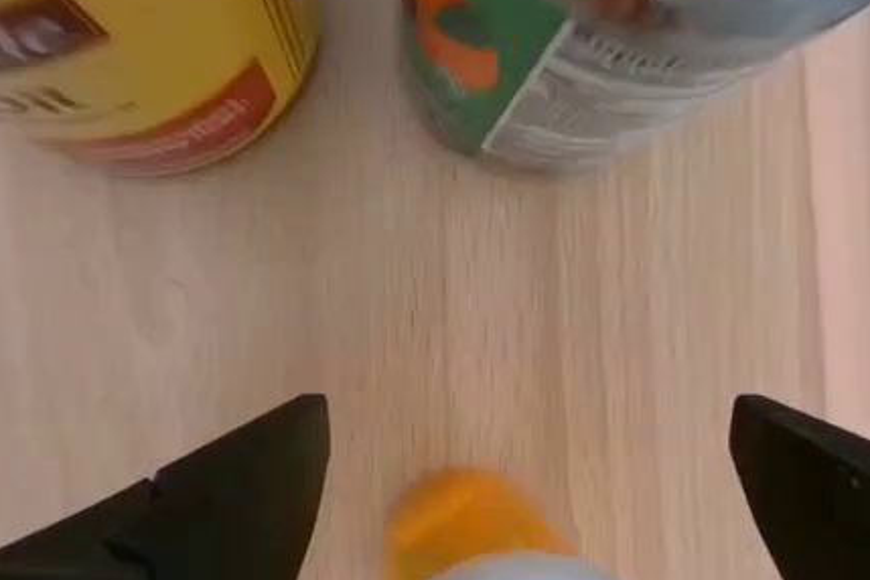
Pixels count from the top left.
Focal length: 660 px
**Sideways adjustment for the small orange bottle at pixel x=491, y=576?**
0.8 cm left

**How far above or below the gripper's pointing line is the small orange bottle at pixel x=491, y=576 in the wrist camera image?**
0.8 cm down

